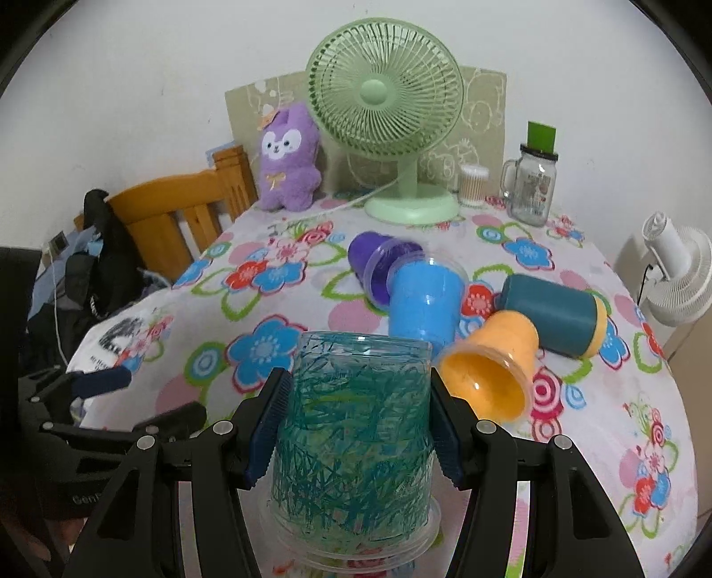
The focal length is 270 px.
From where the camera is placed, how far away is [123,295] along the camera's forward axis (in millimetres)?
673

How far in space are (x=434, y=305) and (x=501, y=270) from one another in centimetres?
17.8

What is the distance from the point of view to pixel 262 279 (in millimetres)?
349

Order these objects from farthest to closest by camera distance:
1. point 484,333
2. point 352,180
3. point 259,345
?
point 352,180
point 259,345
point 484,333

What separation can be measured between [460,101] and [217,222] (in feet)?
2.139

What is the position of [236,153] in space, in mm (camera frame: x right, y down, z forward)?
(-257, -328, 492)

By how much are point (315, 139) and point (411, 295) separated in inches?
16.11

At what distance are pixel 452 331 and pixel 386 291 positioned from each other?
85 mm

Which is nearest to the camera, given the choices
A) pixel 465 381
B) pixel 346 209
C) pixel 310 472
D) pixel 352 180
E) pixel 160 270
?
pixel 310 472

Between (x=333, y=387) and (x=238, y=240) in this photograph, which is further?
(x=238, y=240)

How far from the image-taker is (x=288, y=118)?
17.63 inches

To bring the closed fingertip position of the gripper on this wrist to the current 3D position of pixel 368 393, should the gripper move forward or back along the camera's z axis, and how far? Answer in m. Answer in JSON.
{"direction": "back", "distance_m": 0.046}

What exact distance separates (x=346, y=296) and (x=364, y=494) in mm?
240

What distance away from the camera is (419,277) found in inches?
8.50

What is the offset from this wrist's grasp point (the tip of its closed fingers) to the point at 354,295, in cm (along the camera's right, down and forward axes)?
(0.0, -4.7, 17.6)

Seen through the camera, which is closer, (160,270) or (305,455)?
(305,455)

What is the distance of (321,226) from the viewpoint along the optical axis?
44.5 centimetres

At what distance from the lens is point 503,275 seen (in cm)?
30.8

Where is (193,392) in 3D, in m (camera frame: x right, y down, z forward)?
(-0.156, 0.086, 0.223)

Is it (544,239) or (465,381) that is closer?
(465,381)

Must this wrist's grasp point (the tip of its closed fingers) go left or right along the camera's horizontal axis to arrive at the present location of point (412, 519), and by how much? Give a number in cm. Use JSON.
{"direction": "right", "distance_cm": 2.2}

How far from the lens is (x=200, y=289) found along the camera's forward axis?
1.141ft

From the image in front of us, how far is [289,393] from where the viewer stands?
0.326ft

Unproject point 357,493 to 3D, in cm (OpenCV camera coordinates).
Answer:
(0.1, 6.4, 7.7)

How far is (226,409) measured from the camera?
21.0 cm

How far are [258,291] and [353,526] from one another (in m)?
0.298

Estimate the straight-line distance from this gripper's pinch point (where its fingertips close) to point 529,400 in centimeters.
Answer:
10.6
